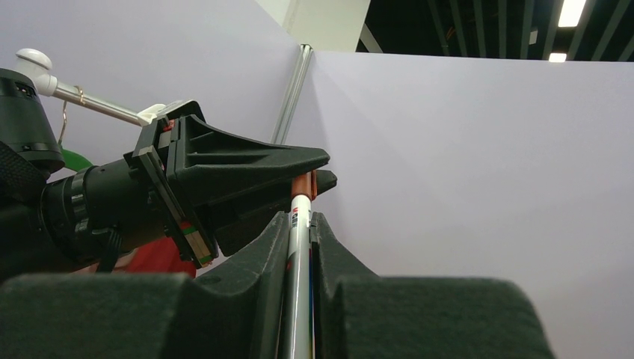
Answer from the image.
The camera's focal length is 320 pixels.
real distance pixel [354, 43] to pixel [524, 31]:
1.39 m.
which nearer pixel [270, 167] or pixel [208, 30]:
Pixel [270, 167].
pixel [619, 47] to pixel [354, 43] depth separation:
0.40 m.
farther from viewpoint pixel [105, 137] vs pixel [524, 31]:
Pixel [524, 31].
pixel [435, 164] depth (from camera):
0.77 m.
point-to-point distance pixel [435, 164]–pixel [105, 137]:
0.71 m.
